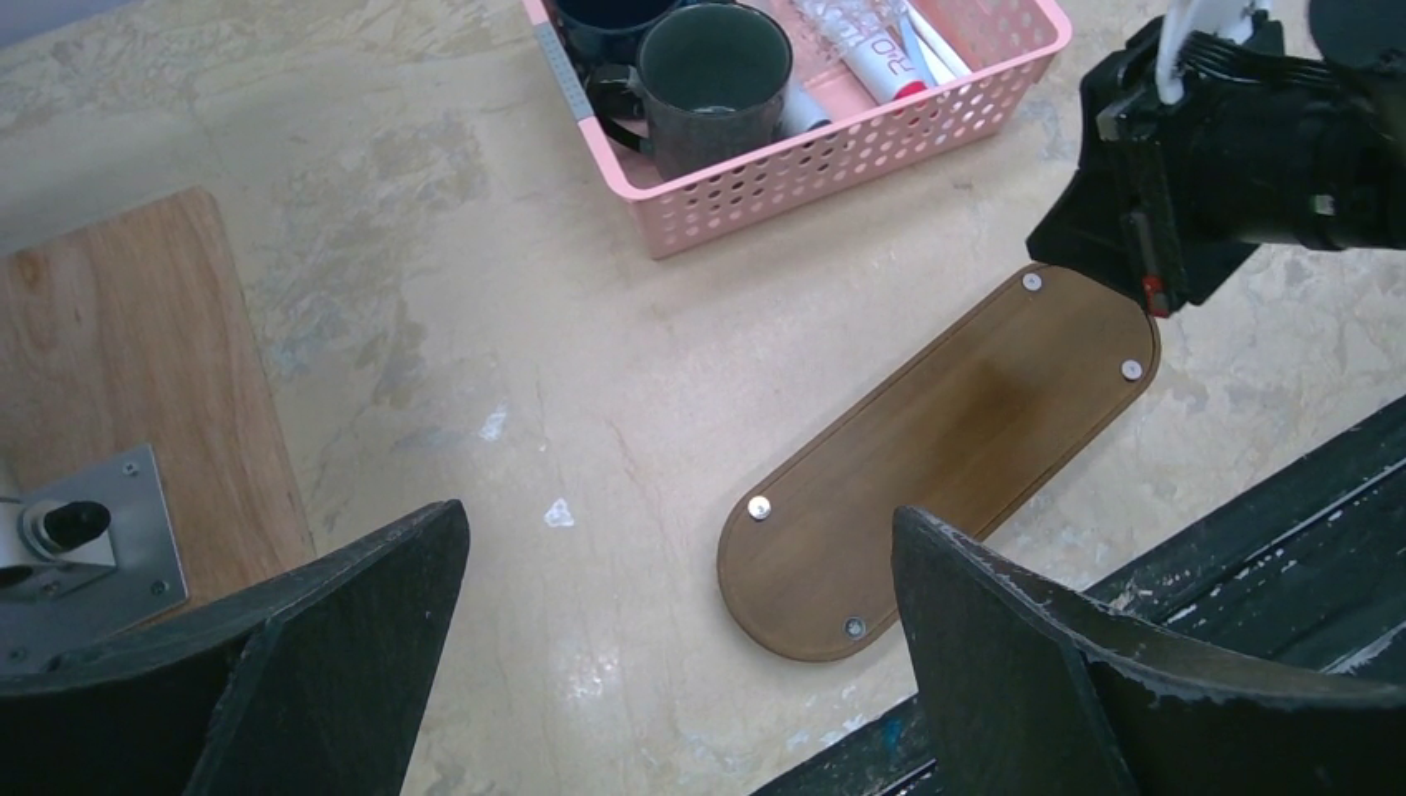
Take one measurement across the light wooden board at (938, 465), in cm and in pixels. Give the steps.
Actual size ≈ 9.9 cm
Edge pixels: (872, 392), (995, 527)
Apparent size = √((995 − 872)² + (527 − 392)²) = 183 px
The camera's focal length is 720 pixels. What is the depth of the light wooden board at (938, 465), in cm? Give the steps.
Distance = focal length × actual size ÷ apparent size = 720 × 9.9 ÷ 183 = 39.0 cm
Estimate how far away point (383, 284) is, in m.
0.466
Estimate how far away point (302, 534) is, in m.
0.402
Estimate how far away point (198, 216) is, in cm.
47.1
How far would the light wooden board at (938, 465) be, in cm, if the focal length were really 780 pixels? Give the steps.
Distance = focal length × actual size ÷ apparent size = 780 × 9.9 ÷ 183 = 42.2 cm
